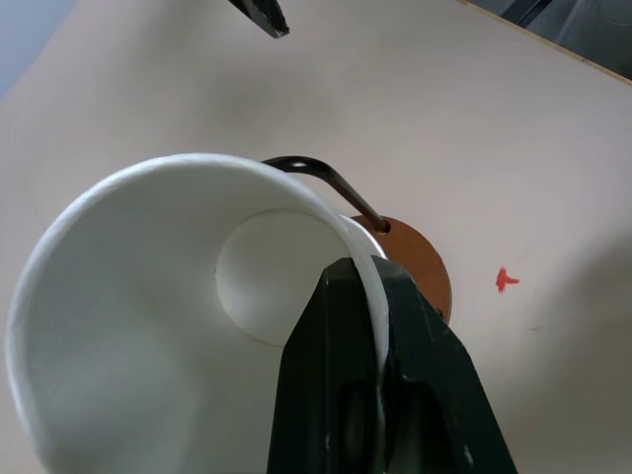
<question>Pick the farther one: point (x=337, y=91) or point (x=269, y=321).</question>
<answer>Point (x=337, y=91)</answer>
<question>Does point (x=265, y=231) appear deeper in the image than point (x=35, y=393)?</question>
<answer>Yes</answer>
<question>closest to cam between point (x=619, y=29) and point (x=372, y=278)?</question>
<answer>Point (x=372, y=278)</answer>
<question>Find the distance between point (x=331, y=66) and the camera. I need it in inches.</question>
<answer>About 11.5 inches</answer>
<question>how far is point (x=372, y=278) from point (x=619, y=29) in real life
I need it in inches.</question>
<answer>About 18.7 inches</answer>
